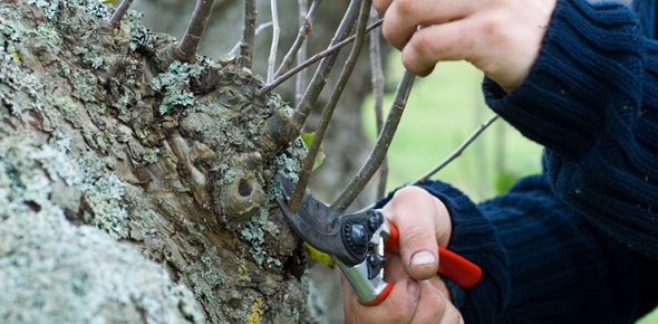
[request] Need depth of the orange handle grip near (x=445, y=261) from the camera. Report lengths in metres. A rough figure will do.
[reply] about 0.91 m
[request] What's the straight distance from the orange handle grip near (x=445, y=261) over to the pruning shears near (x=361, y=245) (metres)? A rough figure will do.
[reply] about 0.12 m
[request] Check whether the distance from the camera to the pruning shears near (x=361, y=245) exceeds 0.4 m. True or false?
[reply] true
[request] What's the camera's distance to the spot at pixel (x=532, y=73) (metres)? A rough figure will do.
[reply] about 0.76 m
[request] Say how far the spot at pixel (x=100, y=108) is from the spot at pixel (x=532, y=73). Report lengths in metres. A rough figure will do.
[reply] about 0.29 m
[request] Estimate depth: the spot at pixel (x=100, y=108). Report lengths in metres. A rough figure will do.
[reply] about 0.75 m
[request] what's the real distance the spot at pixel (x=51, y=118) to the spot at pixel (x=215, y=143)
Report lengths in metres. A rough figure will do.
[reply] about 0.12 m
